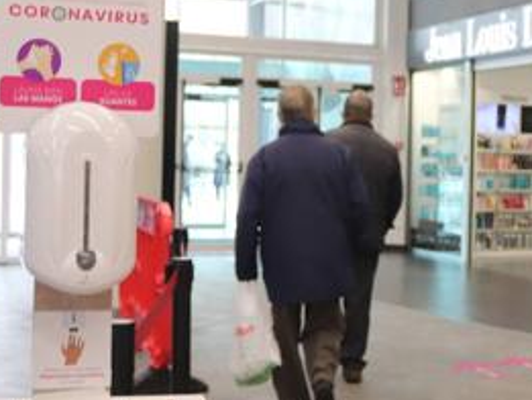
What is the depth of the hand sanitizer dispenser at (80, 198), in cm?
175.8
